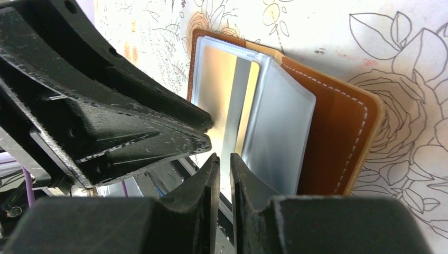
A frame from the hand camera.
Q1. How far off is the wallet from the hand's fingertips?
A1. 8cm.

